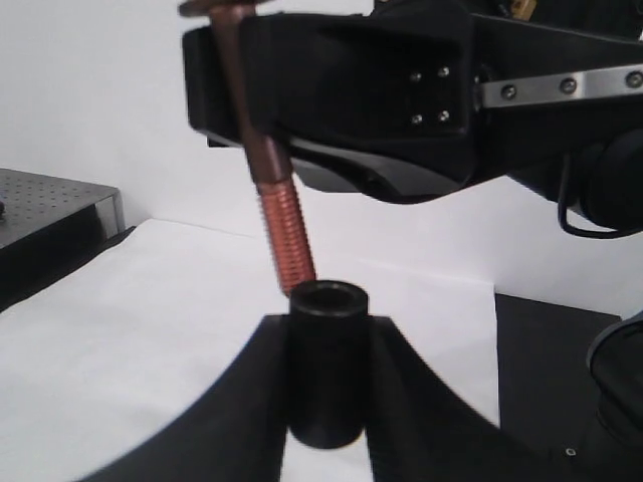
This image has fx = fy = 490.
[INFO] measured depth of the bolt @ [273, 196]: 118 millimetres
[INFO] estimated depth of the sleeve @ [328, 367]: 101 millimetres
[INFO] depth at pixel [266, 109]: 113 millimetres
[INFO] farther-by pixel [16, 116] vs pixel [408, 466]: 737 millimetres
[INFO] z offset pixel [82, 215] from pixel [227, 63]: 637 millimetres
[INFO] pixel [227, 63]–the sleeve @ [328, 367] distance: 71 millimetres
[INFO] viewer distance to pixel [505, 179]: 638 millimetres
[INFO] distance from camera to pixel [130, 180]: 792 millimetres
